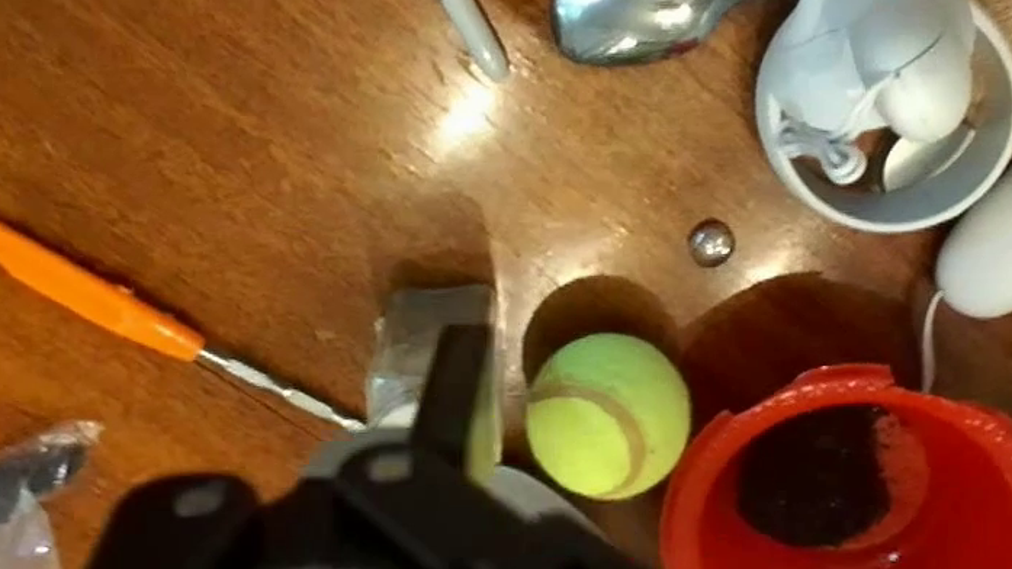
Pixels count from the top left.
Prompt: Give me the width of the ball seen at [606, 401], please. Use inches. Tell me briefly.
Response: I'd say 2.4 in.

Prompt: What's the 3D distance the shiny metal spoon seen at [639, 9] to the ball seen at [606, 401], in inches? Tell me briefly.
Response: Somewhere around 5.7 in.

Prompt: How much distance separates the camera from the shiny metal spoon, in inches? Tell me briefly.
Response: Roughly 15.3 in from the viewpoint.

